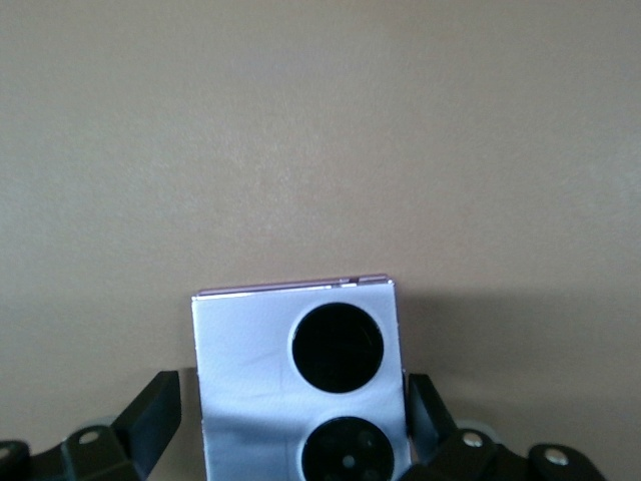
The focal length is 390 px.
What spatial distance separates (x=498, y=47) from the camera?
156mm

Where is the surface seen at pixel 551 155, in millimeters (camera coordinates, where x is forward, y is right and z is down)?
(154, 91, -35)

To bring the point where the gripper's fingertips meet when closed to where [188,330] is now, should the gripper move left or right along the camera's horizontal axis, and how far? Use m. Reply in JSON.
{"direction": "left", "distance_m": 0.044}

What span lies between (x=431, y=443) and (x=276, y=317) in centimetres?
6.3

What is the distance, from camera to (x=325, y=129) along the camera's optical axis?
0.516 feet

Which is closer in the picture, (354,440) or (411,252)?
(354,440)

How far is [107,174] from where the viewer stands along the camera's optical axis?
0.160 m

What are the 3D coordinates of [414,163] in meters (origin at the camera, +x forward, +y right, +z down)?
(0.156, 0.037, -0.031)

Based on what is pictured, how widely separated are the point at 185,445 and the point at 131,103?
0.466 feet

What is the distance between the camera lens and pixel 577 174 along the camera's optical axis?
0.153 metres

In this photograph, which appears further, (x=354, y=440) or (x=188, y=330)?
(x=188, y=330)

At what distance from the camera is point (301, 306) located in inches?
5.23

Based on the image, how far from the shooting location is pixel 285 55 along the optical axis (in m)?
0.159

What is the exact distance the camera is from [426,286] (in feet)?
0.505

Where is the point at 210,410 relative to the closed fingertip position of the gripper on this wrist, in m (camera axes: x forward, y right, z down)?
(-0.030, -0.028, -0.001)

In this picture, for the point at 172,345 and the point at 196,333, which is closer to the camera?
the point at 196,333

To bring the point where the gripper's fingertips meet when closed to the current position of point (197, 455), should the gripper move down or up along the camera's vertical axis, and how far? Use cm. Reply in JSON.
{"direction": "down", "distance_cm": 2.6}

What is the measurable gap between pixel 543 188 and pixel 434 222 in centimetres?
4.6

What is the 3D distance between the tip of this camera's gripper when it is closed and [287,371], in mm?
35

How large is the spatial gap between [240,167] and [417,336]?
0.321 ft

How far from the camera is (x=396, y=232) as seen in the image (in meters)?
0.155

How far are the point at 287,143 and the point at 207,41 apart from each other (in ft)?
0.181

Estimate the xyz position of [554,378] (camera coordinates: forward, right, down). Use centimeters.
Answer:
(15.1, 9.1, 5.4)

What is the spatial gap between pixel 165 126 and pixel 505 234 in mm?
145

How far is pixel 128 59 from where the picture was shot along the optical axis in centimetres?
16.1
